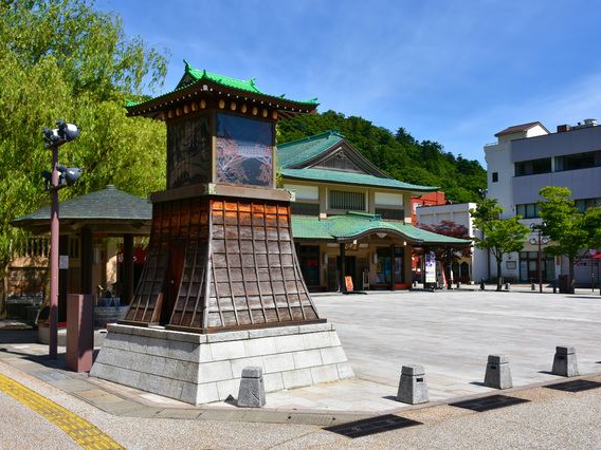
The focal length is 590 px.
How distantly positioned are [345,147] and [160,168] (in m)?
26.4

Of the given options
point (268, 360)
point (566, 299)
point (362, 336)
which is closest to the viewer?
point (268, 360)

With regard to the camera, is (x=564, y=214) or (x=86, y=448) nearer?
(x=86, y=448)

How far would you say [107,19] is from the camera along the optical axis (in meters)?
23.8

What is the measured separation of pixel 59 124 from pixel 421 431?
10819mm

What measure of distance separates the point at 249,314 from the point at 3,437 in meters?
4.47

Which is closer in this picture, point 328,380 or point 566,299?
point 328,380

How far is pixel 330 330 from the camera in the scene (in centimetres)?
1162

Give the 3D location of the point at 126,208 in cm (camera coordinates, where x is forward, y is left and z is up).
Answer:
(1713, 501, 47)

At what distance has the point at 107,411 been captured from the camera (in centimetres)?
892

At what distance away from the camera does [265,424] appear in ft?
27.0

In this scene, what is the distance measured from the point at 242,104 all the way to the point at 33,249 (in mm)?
22692

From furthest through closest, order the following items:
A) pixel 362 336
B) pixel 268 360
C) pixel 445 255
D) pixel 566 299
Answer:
pixel 445 255 > pixel 566 299 > pixel 362 336 > pixel 268 360

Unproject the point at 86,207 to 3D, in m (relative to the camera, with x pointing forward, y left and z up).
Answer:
(16.95, 6.10, 0.50)

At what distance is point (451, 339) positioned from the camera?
1709 cm

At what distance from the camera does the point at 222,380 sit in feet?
32.0

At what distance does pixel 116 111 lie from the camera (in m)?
21.8

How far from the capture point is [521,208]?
61.7 meters

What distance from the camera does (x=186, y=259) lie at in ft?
37.1

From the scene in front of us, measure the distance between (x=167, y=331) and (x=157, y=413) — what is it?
1.97 meters

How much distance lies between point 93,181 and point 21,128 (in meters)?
3.25

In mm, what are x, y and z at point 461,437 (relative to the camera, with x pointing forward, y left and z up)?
(7453, -2023, -2673)
